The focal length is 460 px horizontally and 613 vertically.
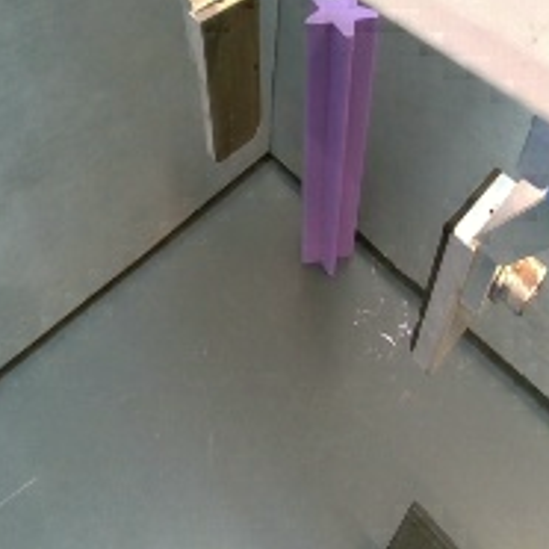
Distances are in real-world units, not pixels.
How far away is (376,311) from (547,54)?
29.1 cm

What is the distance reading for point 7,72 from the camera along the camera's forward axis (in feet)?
1.092

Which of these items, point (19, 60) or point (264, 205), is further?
point (264, 205)

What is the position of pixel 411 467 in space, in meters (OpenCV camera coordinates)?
(0.088, 0.093, 0.288)

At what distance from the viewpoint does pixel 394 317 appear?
34.9 centimetres

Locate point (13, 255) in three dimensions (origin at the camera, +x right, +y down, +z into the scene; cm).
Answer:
(-18.4, -1.0, 33.3)

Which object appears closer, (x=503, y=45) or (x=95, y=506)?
(x=503, y=45)

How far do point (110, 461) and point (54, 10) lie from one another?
0.246 meters

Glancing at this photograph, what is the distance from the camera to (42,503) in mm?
285

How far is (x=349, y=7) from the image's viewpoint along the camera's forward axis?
10.76 inches

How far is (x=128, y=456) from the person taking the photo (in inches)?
11.77

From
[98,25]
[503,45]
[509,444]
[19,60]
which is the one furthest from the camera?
[98,25]

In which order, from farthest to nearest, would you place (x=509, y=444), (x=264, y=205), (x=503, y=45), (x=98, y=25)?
(x=264, y=205) → (x=98, y=25) → (x=509, y=444) → (x=503, y=45)

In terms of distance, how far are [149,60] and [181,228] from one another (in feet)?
0.338

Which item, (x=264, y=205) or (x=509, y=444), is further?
(x=264, y=205)

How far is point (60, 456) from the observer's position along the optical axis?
0.986ft

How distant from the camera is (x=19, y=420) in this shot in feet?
1.031

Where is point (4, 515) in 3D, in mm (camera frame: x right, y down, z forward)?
(-167, 112, 282)

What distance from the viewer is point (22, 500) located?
11.28 inches

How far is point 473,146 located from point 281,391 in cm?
19.3

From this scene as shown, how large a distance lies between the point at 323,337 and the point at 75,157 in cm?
21.0

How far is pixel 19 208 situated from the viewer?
33.5cm

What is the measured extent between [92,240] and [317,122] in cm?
18.4
